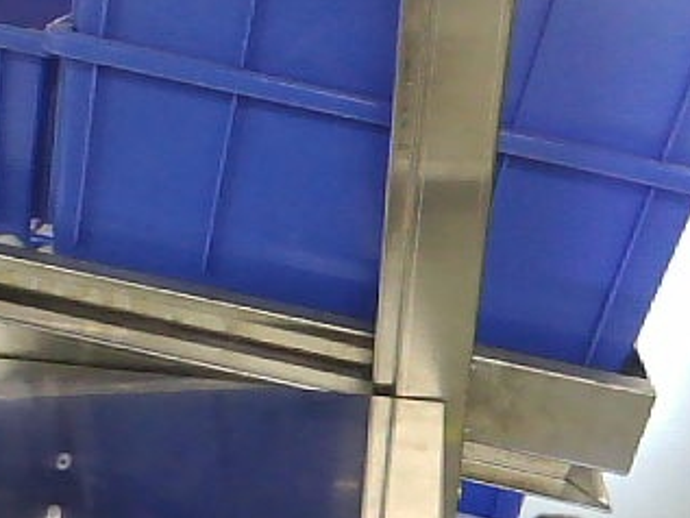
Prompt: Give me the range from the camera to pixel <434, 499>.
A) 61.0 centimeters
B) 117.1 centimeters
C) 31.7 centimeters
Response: A

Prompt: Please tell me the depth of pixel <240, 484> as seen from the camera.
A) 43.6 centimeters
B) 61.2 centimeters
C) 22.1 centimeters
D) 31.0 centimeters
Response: B

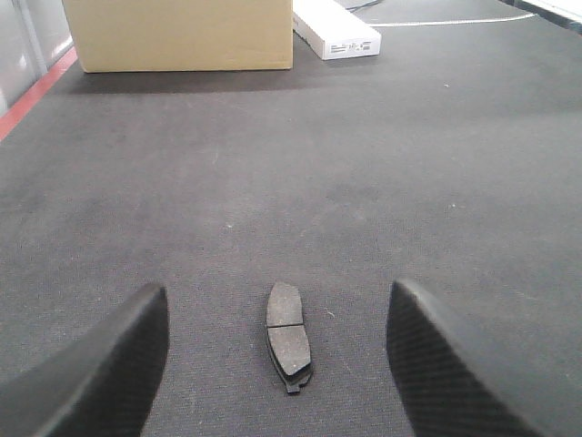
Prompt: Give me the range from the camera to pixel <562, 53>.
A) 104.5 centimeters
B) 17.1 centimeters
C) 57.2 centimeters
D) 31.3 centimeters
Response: A

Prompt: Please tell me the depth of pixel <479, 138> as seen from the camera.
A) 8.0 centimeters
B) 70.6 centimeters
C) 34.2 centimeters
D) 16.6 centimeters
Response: B

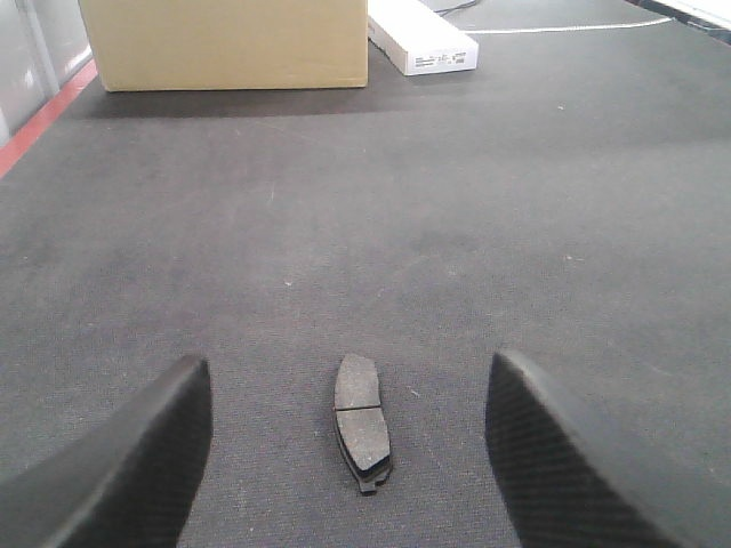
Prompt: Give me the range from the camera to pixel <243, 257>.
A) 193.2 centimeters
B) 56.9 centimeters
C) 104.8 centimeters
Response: B

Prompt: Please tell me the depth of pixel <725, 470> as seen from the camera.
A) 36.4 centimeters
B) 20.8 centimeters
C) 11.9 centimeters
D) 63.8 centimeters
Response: A

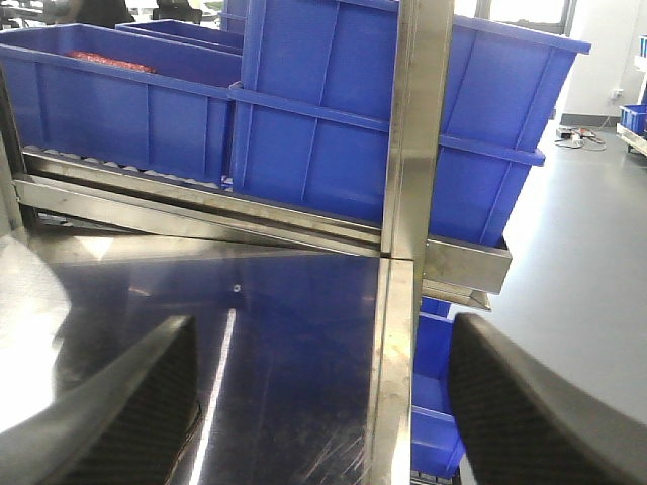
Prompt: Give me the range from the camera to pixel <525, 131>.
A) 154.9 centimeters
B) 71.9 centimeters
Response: B

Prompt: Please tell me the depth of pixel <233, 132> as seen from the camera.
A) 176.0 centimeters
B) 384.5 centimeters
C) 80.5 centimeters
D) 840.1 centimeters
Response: C

